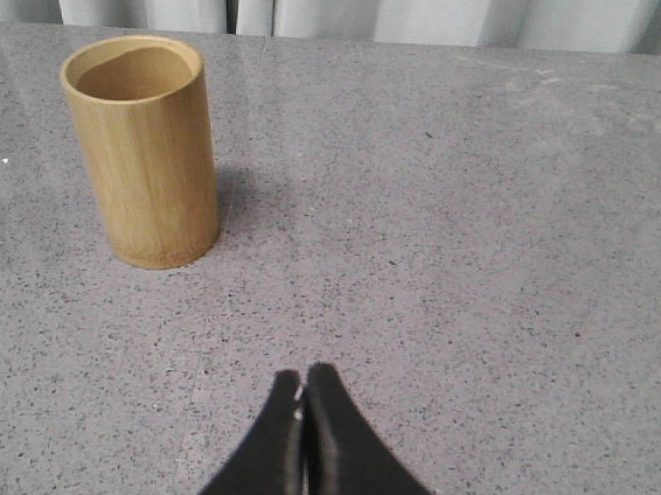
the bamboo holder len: 15 centimetres
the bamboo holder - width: 7 centimetres
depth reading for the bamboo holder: 37 centimetres
